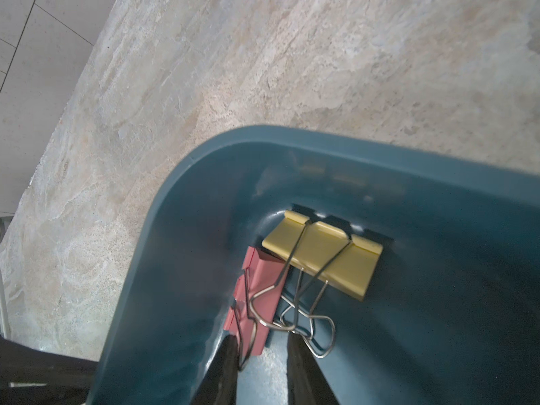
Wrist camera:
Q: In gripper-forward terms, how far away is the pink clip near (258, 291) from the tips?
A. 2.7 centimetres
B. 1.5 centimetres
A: A
